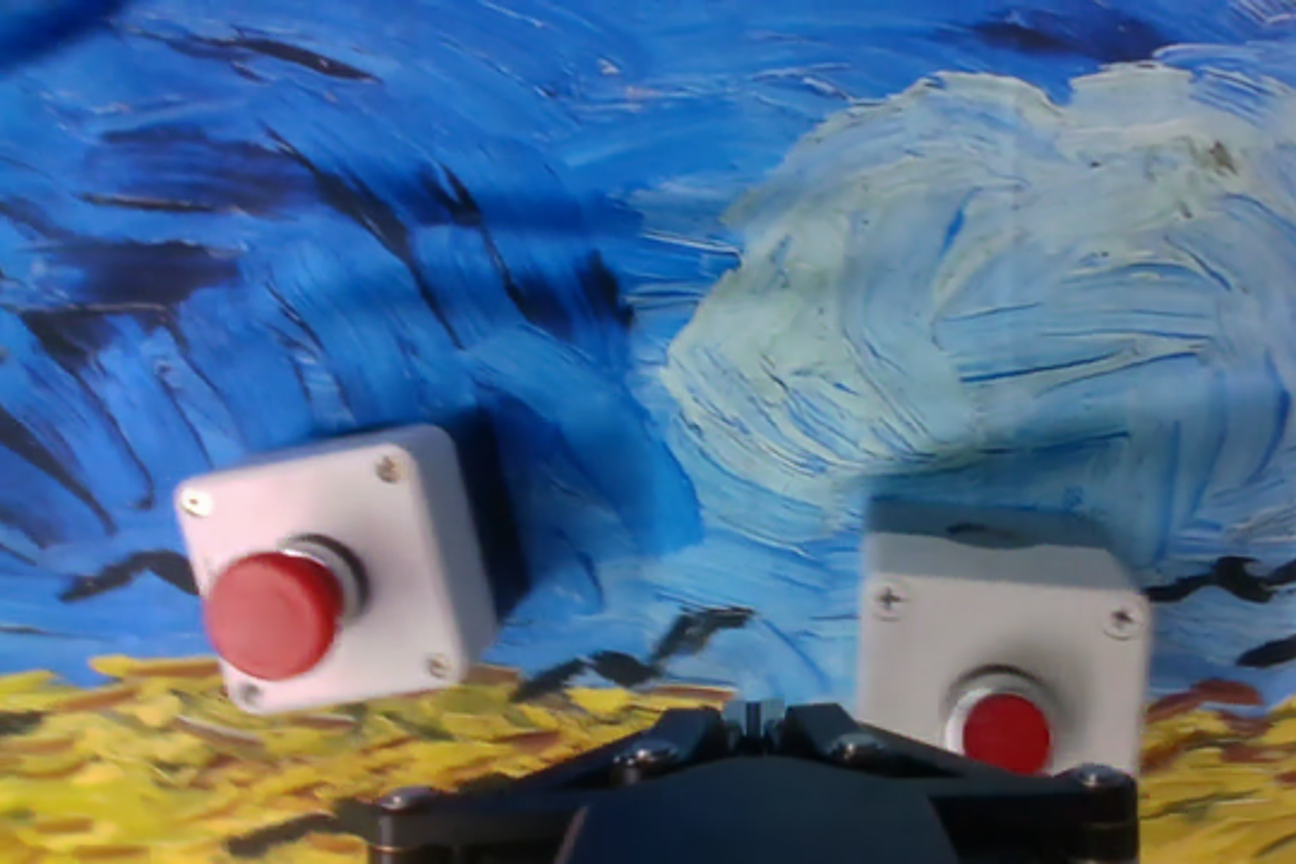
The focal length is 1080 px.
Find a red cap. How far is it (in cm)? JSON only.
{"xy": [277, 596], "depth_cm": 28.0}
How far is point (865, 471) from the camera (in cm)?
36.0
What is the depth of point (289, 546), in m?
0.298
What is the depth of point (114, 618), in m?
0.389
